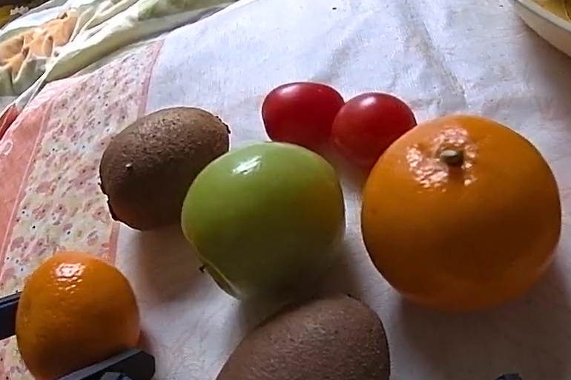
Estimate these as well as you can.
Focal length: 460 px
If the small orange fruit near (76, 312) were nudged away from the picture's centre line, which way would it travel, left or right?
Answer:
left
Sweeping the green apple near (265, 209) away from the small orange fruit near (76, 312) means moving it which way in the image, right or left?
Answer:
right
